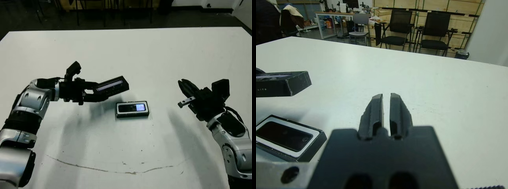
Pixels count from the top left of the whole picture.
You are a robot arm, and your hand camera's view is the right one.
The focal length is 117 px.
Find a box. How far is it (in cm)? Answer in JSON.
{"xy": [315, 139], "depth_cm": 16.4}
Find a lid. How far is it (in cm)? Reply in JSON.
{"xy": [281, 83], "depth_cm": 13.5}
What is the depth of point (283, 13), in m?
1.581
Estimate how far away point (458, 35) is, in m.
2.329
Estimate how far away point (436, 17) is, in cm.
214.1
